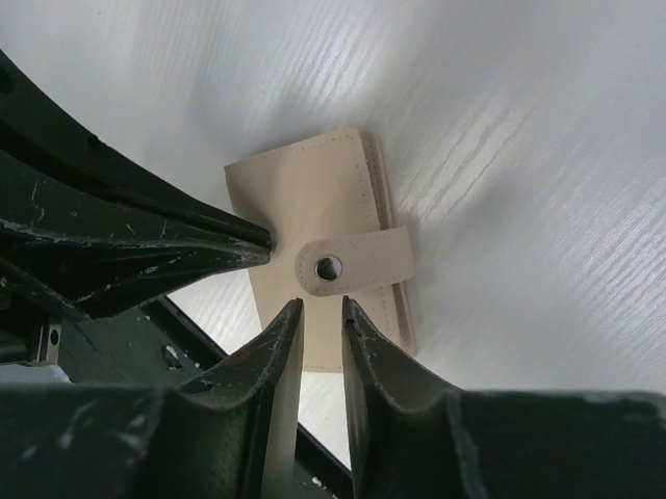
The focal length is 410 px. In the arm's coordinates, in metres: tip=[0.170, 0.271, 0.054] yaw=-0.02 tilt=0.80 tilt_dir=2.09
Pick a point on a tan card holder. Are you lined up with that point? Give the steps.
Tan card holder: at (315, 191)
Going straight down, the gripper lands at: (328, 304)
Offset right in the picture ≈ -0.019 m
Offset up in the picture ≈ 0.040 m
Picture right, in the arm's axes = (cos(yaw), sin(yaw)) = (cos(-0.02), sin(-0.02)) = (1.000, -0.020)
Picture up, in the arm's axes = (-sin(yaw), cos(yaw)) = (0.020, 1.000)
Move = offset right × picture right + offset up × picture up = -0.019 × (1.000, -0.020) + 0.040 × (0.020, 1.000) = (-0.018, 0.040) m
New position = tip + move = (0.170, 0.271) + (-0.018, 0.040) = (0.152, 0.311) m
Length of the move = √((-0.018)² + 0.040²) = 0.044 m
Lined up (within 0.02 m)? 0.044 ≥ 0.02, so no
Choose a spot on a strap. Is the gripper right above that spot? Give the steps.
Strap: at (368, 260)
Going straight down, the gripper lands at: (328, 304)
Offset right in the picture ≈ 0.012 m
Offset up in the picture ≈ 0.016 m
Picture right, in the arm's axes = (cos(yaw), sin(yaw)) = (cos(-0.02), sin(-0.02)) = (1.000, -0.020)
Picture up, in the arm's axes = (-sin(yaw), cos(yaw)) = (0.020, 1.000)
Move = offset right × picture right + offset up × picture up = 0.012 × (1.000, -0.020) + 0.016 × (0.020, 1.000) = (0.012, 0.016) m
New position = tip + move = (0.170, 0.271) + (0.012, 0.016) = (0.182, 0.287) m
Length of the move = √(0.012² + 0.016²) = 0.02000 m
Lined up (within 0.02 m)? 0.02000 ≥ 0.02, so no
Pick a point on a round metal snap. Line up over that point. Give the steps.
Round metal snap: at (329, 265)
Going straight down, the gripper lands at: (328, 304)
Offset right in the picture ≈ -0.001 m
Offset up in the picture ≈ 0.014 m
Picture right, in the arm's axes = (cos(yaw), sin(yaw)) = (cos(-0.02), sin(-0.02)) = (1.000, -0.020)
Picture up, in the arm's axes = (-sin(yaw), cos(yaw)) = (0.020, 1.000)
Move = offset right × picture right + offset up × picture up = -0.001 × (1.000, -0.020) + 0.014 × (0.020, 1.000) = (-0.001, 0.014) m
New position = tip + move = (0.170, 0.271) + (-0.001, 0.014) = (0.169, 0.285) m
Length of the move = √((-0.001)² + 0.014²) = 0.014 m
Lined up before the move (within 0.02 m)? 0.014 < 0.02, so yes
